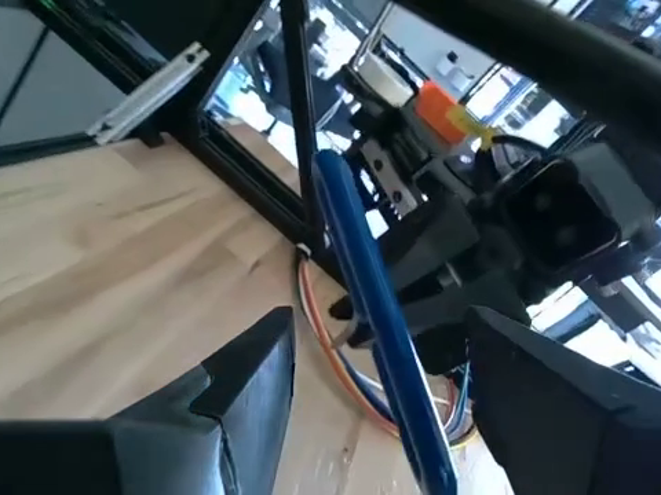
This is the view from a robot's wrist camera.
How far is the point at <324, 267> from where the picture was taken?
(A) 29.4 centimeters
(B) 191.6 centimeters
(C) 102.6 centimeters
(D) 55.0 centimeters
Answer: D
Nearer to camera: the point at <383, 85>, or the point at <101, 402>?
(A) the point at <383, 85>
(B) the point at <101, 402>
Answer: B
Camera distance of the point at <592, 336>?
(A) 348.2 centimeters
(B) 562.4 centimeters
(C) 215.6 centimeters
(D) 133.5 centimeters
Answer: C
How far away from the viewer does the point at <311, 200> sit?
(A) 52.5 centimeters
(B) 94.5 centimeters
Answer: A
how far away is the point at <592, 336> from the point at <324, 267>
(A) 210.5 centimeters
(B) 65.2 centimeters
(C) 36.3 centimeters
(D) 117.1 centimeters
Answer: A
